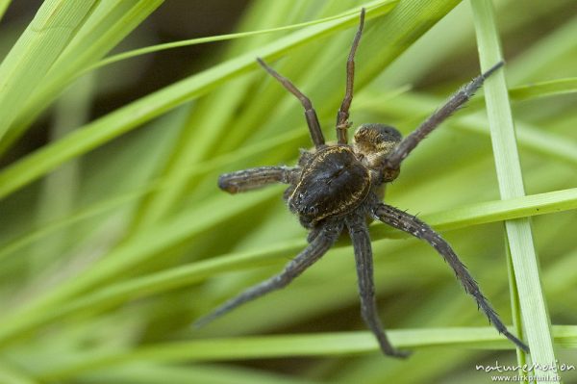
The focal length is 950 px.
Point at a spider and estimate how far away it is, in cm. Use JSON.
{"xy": [351, 197], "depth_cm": 11.2}
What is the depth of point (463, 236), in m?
0.148
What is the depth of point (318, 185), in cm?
11.1
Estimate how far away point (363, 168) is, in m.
0.113
